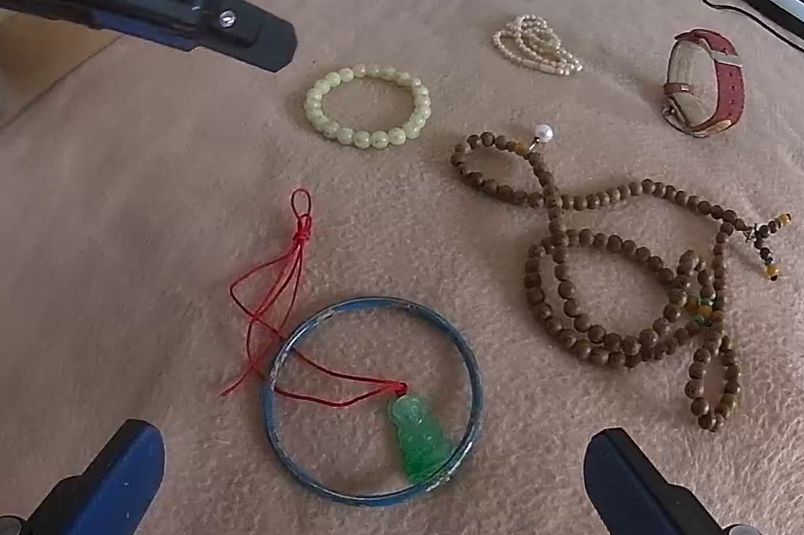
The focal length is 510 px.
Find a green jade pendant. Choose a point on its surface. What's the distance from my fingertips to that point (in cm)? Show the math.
Where the fingertips would meet: at (373, 416), depth ≈ 12.9 cm
Green jade pendant: at (416, 437), depth ≈ 14.9 cm
Forward = object depth − fingertip depth = 14.9 − 12.9 = 2.0 cm
Right of the fingertips ≈ 1.3 cm
Down from the fingertips ≈ 1.2 cm
Total distance = √(forward² + right² + down²) = √(2.0² + 1.3² + 1.2²) = 2.7 cm
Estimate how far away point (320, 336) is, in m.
0.17
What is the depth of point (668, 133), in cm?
22.6
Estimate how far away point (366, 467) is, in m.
0.15
